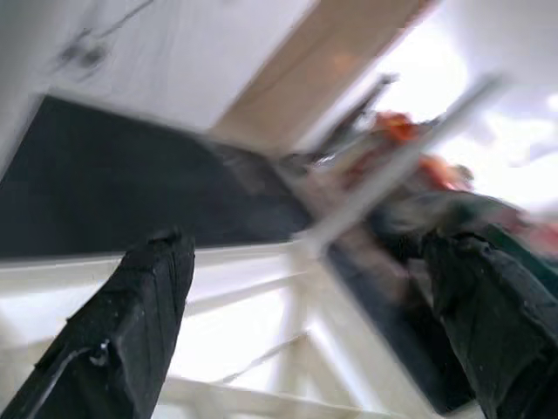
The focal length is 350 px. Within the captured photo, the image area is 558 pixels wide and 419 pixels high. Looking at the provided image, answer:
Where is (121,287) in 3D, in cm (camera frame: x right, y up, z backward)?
(-3.0, -1.6, -6.8)

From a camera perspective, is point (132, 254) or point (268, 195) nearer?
point (132, 254)

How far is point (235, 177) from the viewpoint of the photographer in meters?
0.82

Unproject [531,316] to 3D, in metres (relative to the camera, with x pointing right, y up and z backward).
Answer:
(0.045, -0.020, -0.064)

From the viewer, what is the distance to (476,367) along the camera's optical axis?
0.08 m

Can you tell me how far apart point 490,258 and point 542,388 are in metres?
0.03

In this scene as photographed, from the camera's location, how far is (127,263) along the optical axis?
0.257 ft

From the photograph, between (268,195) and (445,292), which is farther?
(268,195)

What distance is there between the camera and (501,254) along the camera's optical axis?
0.08 metres

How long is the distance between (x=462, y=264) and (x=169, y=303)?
0.224ft

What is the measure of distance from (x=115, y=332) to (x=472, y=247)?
0.251 ft

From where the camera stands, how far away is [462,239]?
0.09 m

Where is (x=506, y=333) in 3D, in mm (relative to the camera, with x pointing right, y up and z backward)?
(44, -25, -69)

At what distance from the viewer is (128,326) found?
61mm

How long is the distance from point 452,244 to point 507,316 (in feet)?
0.07

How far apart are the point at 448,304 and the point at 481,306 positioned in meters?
0.01

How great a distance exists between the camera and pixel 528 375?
6.4 cm

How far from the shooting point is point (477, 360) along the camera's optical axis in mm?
77

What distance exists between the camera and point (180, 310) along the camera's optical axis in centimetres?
9.3
